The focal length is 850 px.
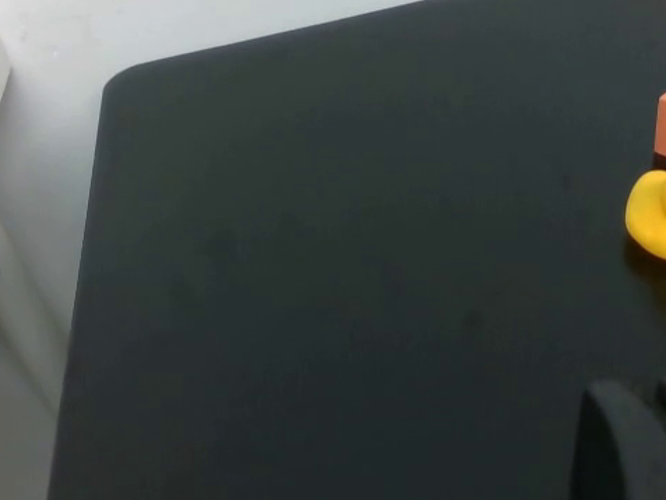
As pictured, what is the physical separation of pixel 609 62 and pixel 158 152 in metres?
0.314

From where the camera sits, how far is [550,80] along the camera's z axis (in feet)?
1.883

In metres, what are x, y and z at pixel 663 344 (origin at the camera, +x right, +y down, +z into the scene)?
(0.151, 0.043, 0.395)

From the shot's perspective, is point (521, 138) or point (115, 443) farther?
point (521, 138)

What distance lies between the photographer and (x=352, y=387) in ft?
1.331

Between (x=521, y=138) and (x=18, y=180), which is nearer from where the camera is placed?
(x=521, y=138)

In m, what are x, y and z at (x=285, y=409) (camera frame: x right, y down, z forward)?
(-0.022, 0.075, 0.402)

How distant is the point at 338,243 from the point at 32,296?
0.441 m

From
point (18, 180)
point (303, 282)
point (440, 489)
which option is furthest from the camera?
point (18, 180)

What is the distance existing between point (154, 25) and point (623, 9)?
36.2 centimetres

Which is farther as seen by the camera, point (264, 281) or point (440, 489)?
point (264, 281)

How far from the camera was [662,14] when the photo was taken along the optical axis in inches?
24.10

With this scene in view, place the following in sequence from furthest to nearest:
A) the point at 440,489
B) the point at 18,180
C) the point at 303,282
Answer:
the point at 18,180 → the point at 303,282 → the point at 440,489

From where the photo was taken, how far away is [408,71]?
61.3cm

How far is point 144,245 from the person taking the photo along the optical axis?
51.2cm

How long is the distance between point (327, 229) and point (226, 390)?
0.402 ft

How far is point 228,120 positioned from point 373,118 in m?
0.107

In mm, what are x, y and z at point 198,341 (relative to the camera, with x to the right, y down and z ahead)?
(-70, 48, 445)

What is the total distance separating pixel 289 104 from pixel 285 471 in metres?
0.307

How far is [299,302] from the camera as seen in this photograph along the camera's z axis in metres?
0.454

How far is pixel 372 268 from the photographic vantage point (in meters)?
0.464

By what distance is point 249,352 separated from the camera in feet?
1.418

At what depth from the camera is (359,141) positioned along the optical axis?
55.7cm
